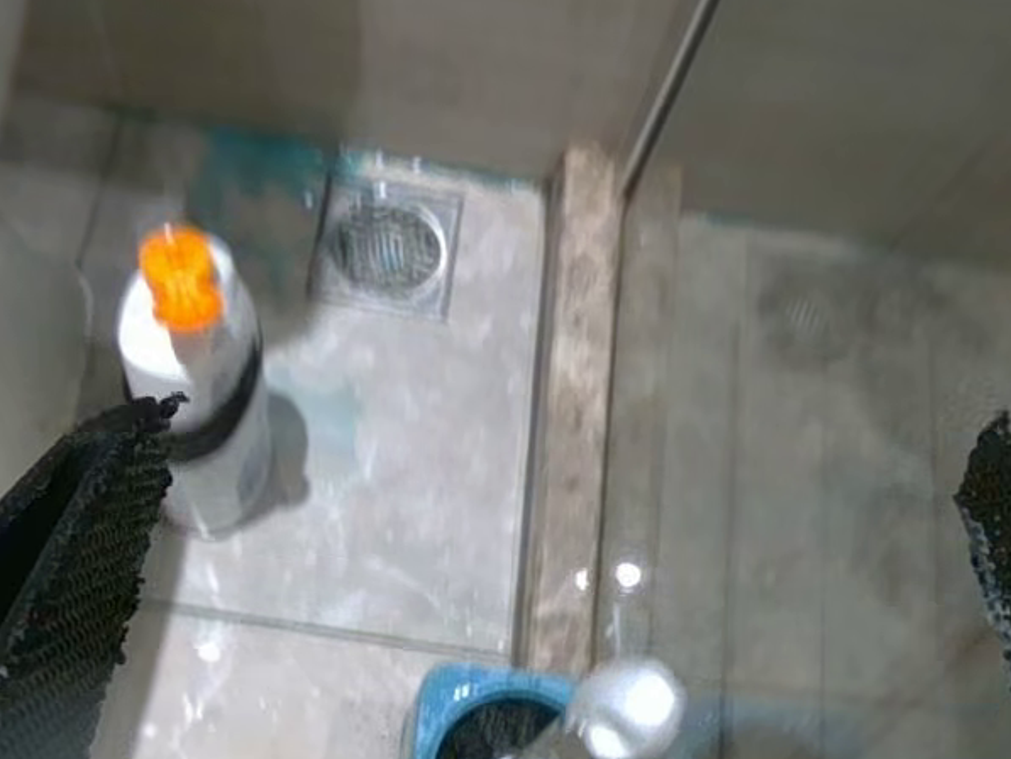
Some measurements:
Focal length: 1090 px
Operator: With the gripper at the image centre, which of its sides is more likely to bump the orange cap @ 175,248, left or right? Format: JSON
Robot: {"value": "left"}
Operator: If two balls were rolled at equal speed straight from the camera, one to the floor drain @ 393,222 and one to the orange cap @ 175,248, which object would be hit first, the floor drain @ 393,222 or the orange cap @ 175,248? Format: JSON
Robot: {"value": "the orange cap"}
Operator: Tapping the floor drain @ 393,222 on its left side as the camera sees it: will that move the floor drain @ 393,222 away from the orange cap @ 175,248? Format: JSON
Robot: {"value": "yes"}
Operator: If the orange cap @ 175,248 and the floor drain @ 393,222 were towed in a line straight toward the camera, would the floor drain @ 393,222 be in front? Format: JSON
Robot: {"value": "no"}
